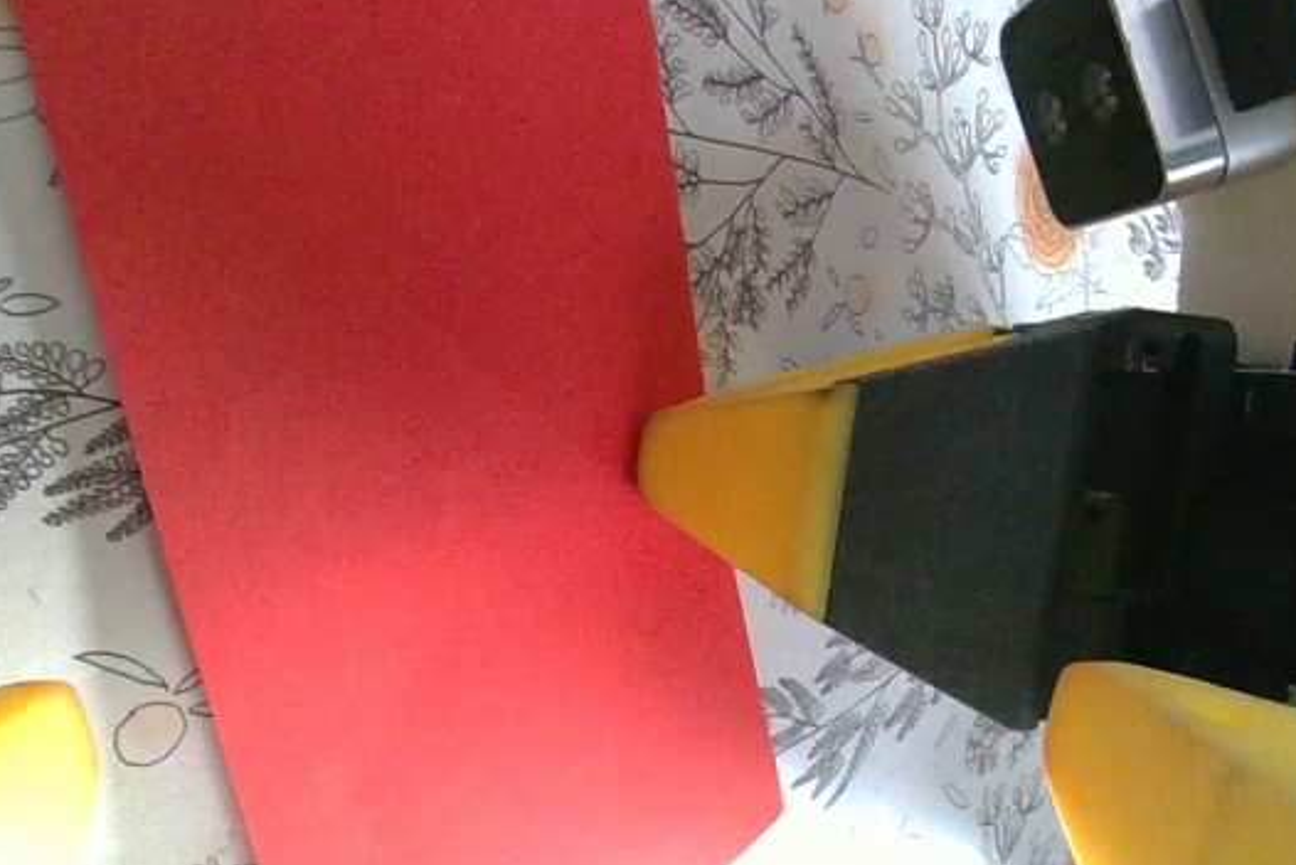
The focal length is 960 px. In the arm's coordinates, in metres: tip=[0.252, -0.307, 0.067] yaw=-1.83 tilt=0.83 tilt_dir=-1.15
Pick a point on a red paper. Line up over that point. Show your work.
Red paper: at (333, 20)
Spot straight below the gripper: (331, 634)
Gap right in the picture ≈ 0.000 m
Gap up in the picture ≈ 0.085 m
Picture right, in the arm's axes = (cos(yaw), sin(yaw)) = (cos(-1.83), sin(-1.83)) = (-0.256, -0.967)
Picture up, in the arm's axes = (-sin(yaw), cos(yaw)) = (0.967, -0.256)
Move = gap right * picture right + gap up * picture up = 0.000 * (-0.256, -0.967) + 0.085 * (0.967, -0.256) = (0.082, -0.022) m
New position = tip + move = (0.252, -0.307) + (0.082, -0.022) = (0.334, -0.329) m
Distance to move = sqrt(0.082^2 + (-0.022)^2) = 0.085 m
Lined up to begin with (within 0.02 m)? 0.085 >= 0.02, so no
